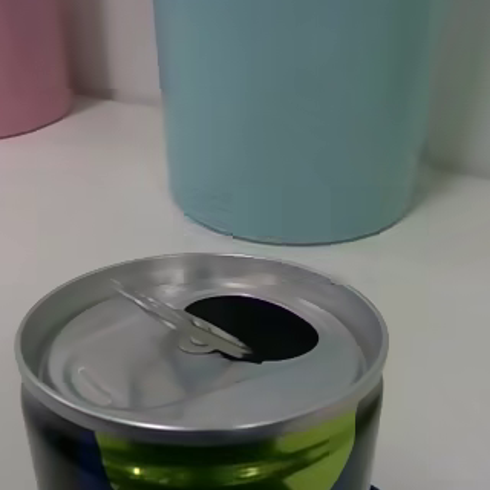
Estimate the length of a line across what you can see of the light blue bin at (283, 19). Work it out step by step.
Actual size ≈ 13.3 cm
Opposite edges: (156, 19), (435, 19)
Apparent size = 435 - 156 = 279 px
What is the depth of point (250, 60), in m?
0.274
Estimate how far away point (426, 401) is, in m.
0.226
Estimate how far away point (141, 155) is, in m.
0.431
